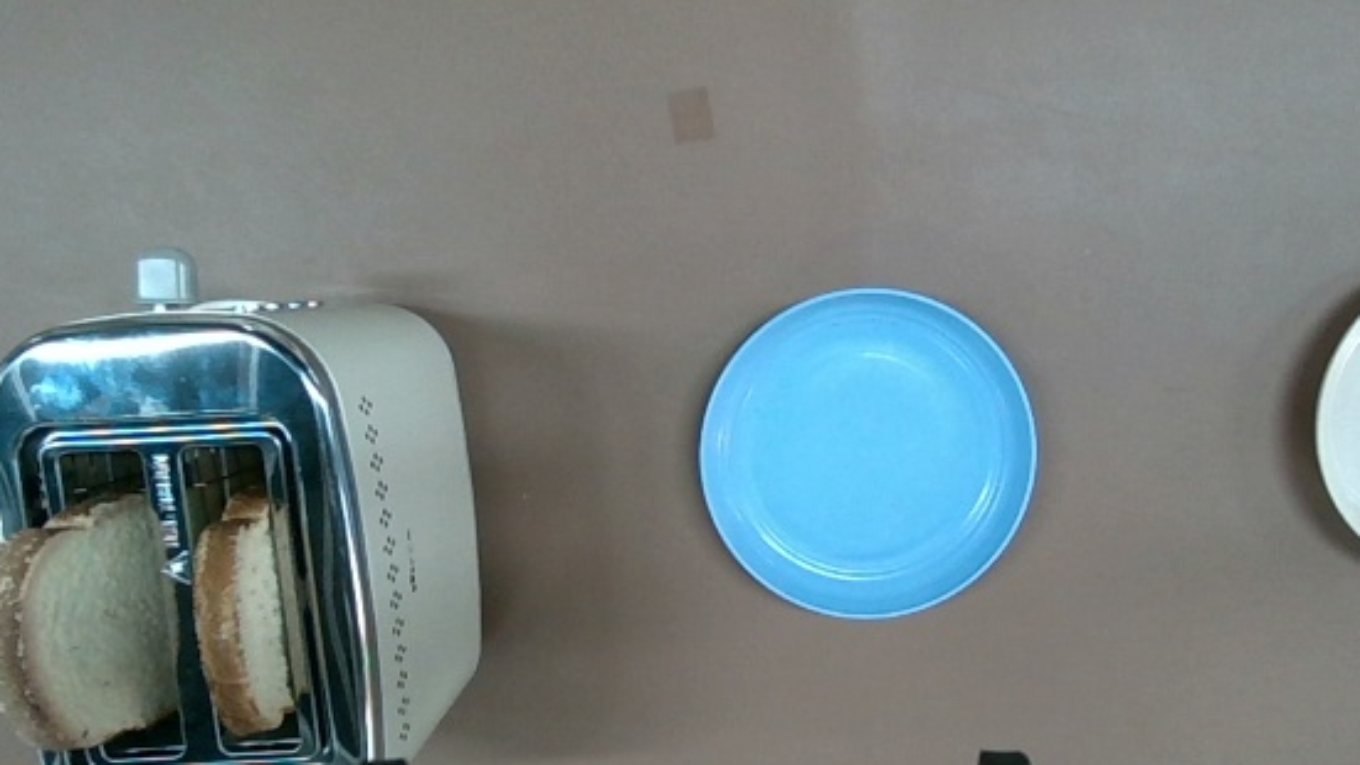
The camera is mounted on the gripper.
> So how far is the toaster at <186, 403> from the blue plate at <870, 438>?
0.357 meters
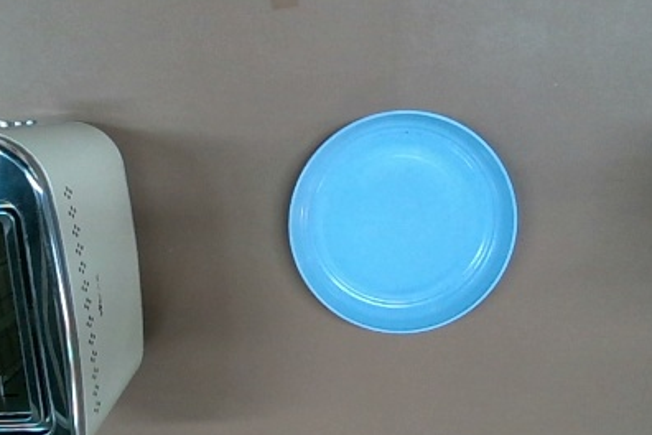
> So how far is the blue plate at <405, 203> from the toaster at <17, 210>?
0.322 meters
